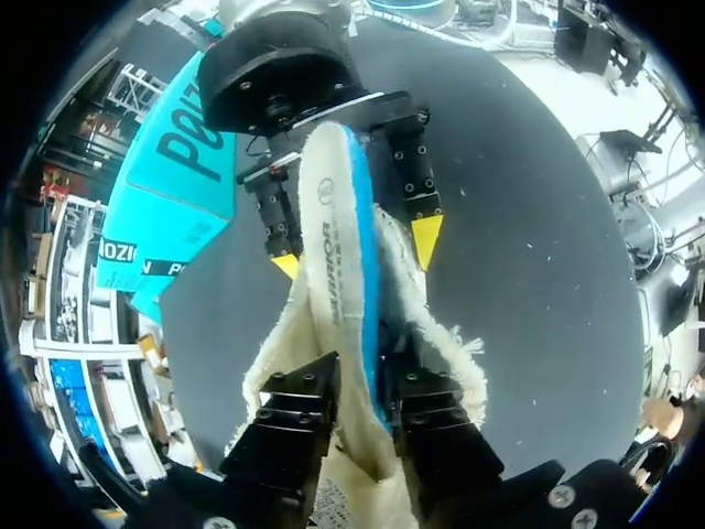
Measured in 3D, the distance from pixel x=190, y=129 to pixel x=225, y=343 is 28 centimeters.
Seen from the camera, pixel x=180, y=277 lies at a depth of 30 centimeters.
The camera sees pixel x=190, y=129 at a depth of 20 centimeters.
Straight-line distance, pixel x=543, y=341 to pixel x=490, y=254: 8 centimeters.
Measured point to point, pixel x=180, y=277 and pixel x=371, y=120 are 37 centimeters apart.
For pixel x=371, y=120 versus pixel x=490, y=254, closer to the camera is pixel x=371, y=120.
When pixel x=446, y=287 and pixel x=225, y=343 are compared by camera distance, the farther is pixel x=225, y=343.
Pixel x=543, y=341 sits 12 centimeters from the camera.
